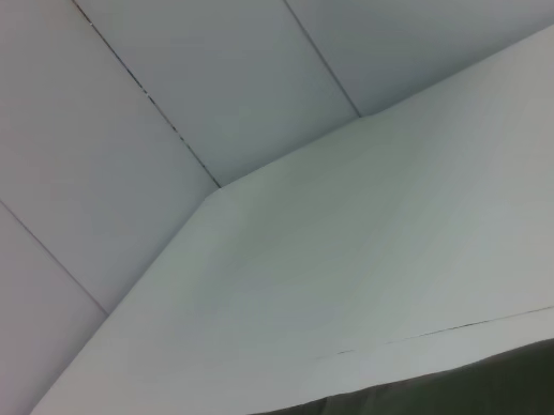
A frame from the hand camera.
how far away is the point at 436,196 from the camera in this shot Around 68.3 centimetres.
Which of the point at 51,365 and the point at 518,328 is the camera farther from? It's the point at 51,365.
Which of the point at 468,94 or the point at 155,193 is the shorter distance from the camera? Going with the point at 468,94.
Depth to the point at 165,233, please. Approximately 124.6 centimetres.
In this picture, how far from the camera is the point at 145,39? 119.4 centimetres, roughly.
